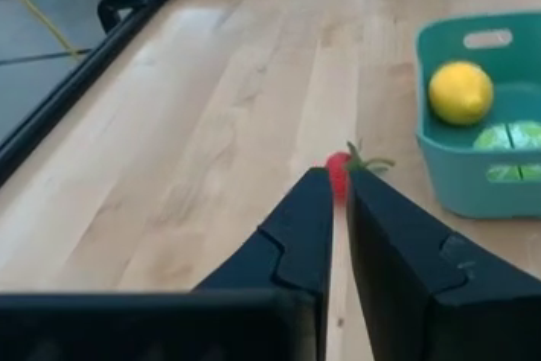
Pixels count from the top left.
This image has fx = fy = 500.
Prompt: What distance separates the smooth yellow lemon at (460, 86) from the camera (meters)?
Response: Roughly 0.323 m.

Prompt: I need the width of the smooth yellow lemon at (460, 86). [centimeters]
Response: Probably around 4.1 cm.

